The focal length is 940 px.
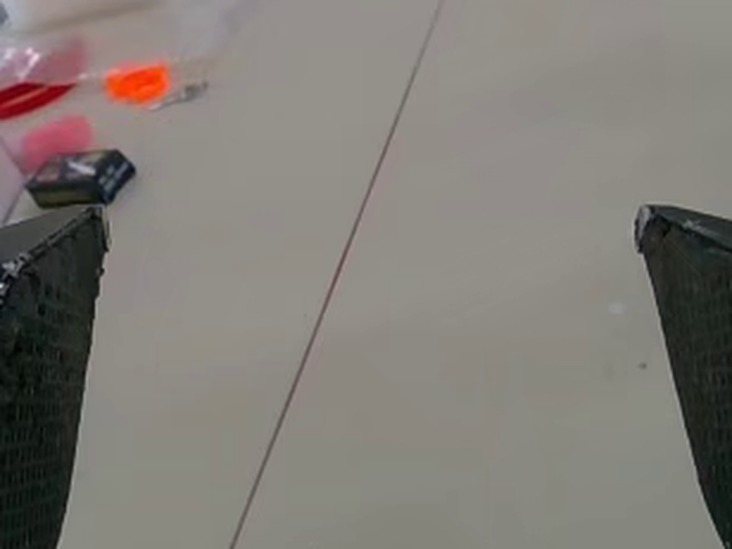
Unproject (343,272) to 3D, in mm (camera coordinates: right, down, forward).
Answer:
(-9, -1, 344)

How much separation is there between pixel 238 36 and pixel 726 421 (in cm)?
48.9

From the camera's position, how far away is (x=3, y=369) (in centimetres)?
7.0

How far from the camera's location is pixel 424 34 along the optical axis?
18.46 inches

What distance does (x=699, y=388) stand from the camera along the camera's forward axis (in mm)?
95

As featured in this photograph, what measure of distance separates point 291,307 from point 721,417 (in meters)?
0.254

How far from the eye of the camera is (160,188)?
432 millimetres

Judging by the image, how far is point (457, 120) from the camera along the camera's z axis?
398 millimetres

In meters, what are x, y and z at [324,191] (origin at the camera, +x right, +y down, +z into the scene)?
(-0.017, -0.034, 0.388)

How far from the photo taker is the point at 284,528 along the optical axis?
0.266 meters

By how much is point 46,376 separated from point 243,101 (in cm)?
40.8

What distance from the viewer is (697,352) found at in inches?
3.71

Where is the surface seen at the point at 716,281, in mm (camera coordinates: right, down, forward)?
(32, 0, 89)

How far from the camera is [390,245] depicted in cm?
34.6

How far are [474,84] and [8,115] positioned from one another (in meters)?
0.303

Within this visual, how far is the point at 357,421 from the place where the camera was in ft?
0.944
